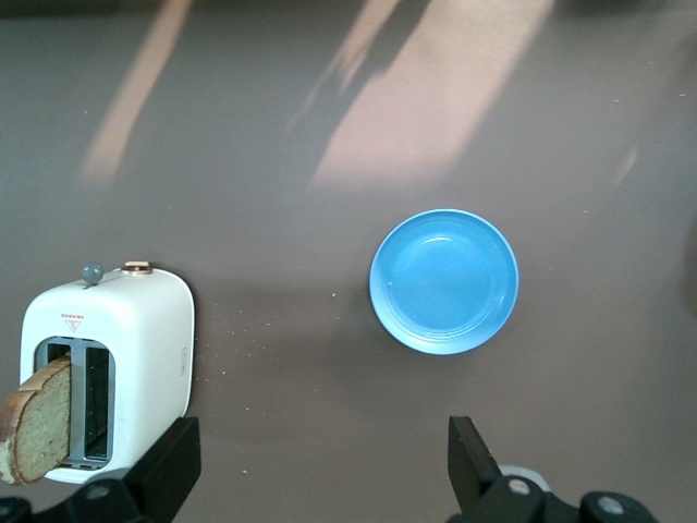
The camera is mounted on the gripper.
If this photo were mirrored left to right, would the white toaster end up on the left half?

no

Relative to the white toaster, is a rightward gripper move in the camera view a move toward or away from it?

away from

